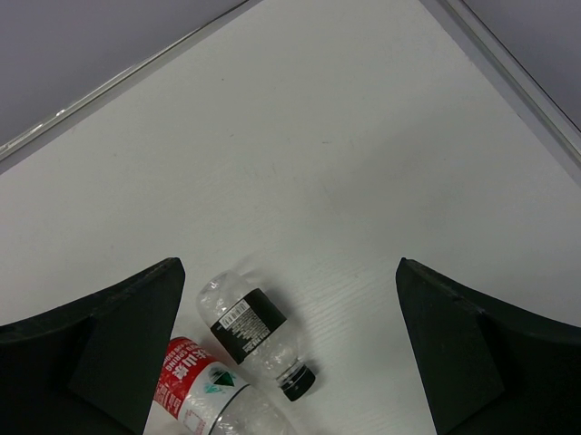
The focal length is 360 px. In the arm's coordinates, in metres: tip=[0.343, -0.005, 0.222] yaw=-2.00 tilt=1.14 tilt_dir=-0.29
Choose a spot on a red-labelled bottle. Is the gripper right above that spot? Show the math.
Red-labelled bottle: pixel (199, 391)
Going straight down, the gripper lands at: (355, 293)
Gap right in the image ≈ -0.135 m
Gap up in the image ≈ -0.087 m
Image right, in the arm's axes = (cos(yaw), sin(yaw)) = (cos(-2.00), sin(-2.00)) = (-0.416, -0.909)
Image up, in the arm's axes = (-sin(yaw), cos(yaw)) = (0.909, -0.416)
Move = gap right × image right + gap up × image up = -0.135 × (-0.416, -0.909) + (-0.087) × (0.909, -0.416) = (-0.023, 0.159) m
Goal = tip + move = (0.343, -0.005) + (-0.023, 0.159) = (0.320, 0.154) m
Distance to move = √((-0.023)² + 0.159²) = 0.161 m
Lined up (within 0.02 m)? 0.161 ≥ 0.02, so no
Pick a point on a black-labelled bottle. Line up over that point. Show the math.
Black-labelled bottle: pixel (251, 326)
Going straight down, the gripper lands at: (355, 293)
Gap right in the image ≈ -0.088 m
Gap up in the image ≈ -0.031 m
Image right, in the arm's axes = (cos(yaw), sin(yaw)) = (cos(-2.00), sin(-2.00)) = (-0.416, -0.909)
Image up, in the arm's axes = (-sin(yaw), cos(yaw)) = (0.909, -0.416)
Move = gap right × image right + gap up × image up = -0.088 × (-0.416, -0.909) + (-0.031) × (0.909, -0.416) = (0.008, 0.093) m
Goal = tip + move = (0.343, -0.005) + (0.008, 0.093) = (0.351, 0.088) m
Distance to move = √(0.008² + 0.093²) = 0.093 m
Lined up to begin with (within 0.02 m)? 0.093 ≥ 0.02, so no
